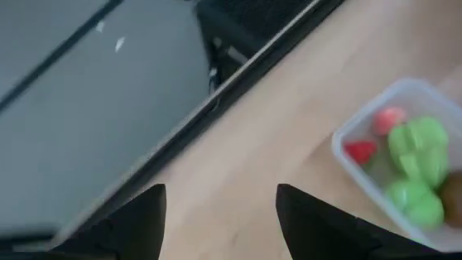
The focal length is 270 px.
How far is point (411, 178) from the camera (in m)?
0.27
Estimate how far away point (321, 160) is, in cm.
32.3
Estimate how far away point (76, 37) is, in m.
1.47
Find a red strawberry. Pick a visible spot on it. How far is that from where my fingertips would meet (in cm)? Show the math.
Where the fingertips would meet: at (224, 198), depth ≈ 11.0 cm
Red strawberry: at (360, 151), depth ≈ 29.3 cm
Forward = object depth - fingertip depth = 29.3 - 11.0 = 18.3 cm
Right of the fingertips ≈ 16.7 cm
Down from the fingertips ≈ -2.0 cm
Straight-line distance = sqrt(forward^2 + right^2 + down^2) = sqrt(18.3^2 + 16.7^2 + (-2.0)^2) = 24.9 cm
